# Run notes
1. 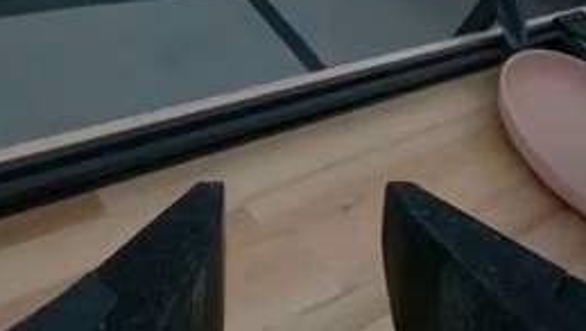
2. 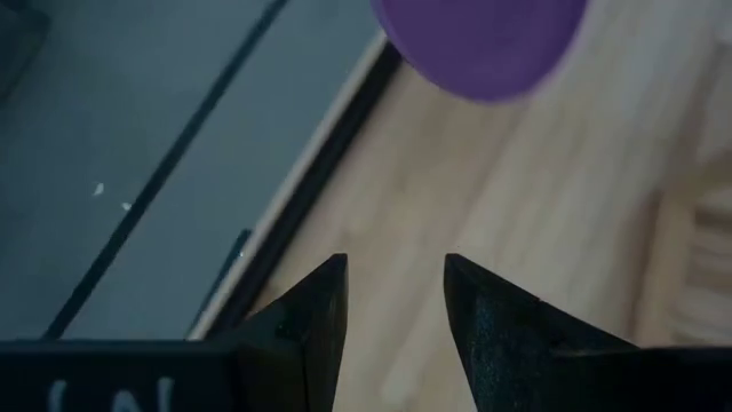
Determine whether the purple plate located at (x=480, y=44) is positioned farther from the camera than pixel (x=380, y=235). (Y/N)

N

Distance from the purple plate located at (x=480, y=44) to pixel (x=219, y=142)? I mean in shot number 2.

Around 55.1 inches

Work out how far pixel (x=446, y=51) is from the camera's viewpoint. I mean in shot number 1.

Around 24.0 inches

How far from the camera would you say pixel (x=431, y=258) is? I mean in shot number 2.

Around 12.6 inches

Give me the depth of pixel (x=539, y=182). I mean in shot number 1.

Around 22.1 inches

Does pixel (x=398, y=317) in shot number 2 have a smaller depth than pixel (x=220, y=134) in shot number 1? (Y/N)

Y

